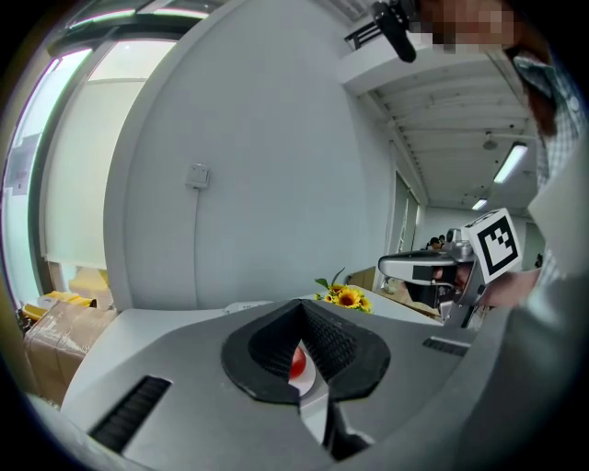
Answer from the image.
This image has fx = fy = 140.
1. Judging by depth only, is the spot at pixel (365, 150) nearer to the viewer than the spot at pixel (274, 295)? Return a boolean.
False
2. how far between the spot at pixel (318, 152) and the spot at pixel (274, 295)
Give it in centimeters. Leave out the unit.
86.7
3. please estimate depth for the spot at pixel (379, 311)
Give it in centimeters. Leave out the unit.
52.8
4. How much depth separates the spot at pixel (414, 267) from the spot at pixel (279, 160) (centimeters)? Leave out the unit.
48.1
